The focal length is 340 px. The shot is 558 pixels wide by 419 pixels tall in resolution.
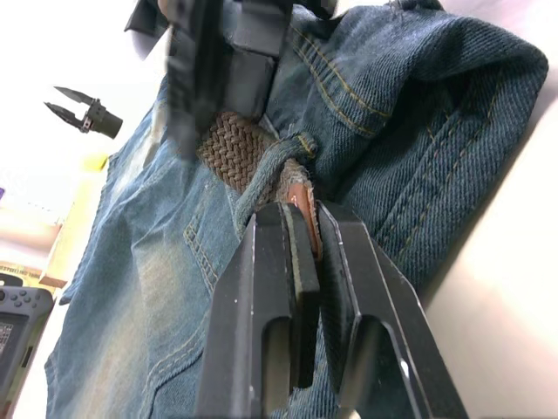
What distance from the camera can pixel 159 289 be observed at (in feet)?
0.780

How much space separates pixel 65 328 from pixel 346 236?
0.346m

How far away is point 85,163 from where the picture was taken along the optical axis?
2.222 ft

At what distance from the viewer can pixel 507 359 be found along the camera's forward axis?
84 millimetres

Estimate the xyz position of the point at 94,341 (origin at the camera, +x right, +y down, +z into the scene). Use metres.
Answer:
(-0.159, 0.116, 0.295)

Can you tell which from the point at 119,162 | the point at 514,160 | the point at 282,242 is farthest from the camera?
the point at 119,162

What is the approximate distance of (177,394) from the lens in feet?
0.582

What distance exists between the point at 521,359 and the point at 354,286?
5.5 cm

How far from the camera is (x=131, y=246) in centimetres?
30.2

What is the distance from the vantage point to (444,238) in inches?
3.82

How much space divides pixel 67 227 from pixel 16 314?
141mm

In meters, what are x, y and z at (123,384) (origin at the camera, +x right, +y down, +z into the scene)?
(-0.104, 0.119, 0.230)

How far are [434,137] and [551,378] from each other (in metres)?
0.070

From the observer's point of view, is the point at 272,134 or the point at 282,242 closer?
the point at 282,242

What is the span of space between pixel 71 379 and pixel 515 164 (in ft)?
1.198

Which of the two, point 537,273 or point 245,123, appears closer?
point 537,273

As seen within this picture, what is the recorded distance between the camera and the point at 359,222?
82 millimetres

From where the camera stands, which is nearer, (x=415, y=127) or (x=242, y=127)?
(x=415, y=127)

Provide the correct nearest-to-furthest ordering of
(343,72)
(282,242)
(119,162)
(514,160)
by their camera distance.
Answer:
1. (282,242)
2. (514,160)
3. (343,72)
4. (119,162)

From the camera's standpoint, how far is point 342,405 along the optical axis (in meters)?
0.067

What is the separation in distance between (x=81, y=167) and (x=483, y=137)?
73.8 centimetres

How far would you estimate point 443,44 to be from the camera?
0.094 m

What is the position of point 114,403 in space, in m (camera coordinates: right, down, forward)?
(-0.110, 0.132, 0.228)
